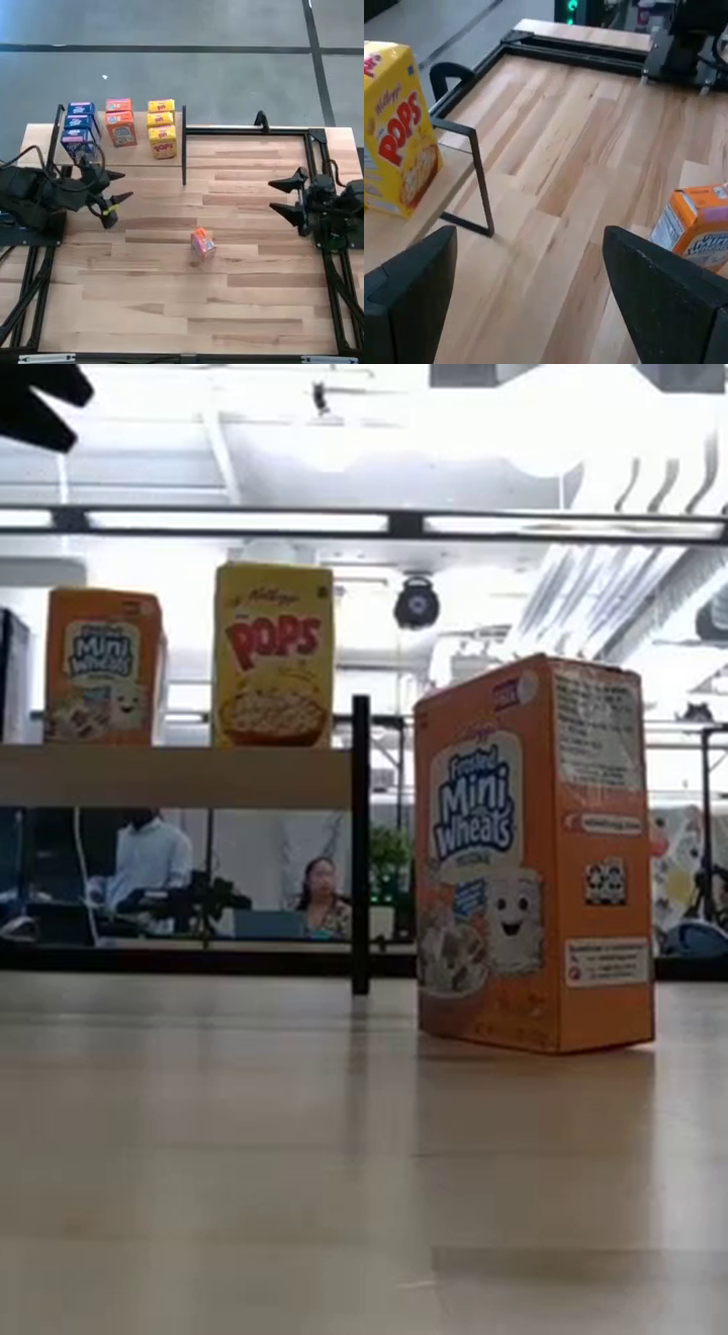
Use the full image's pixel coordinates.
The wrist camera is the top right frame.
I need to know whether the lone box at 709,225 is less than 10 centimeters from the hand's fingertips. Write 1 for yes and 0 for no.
0
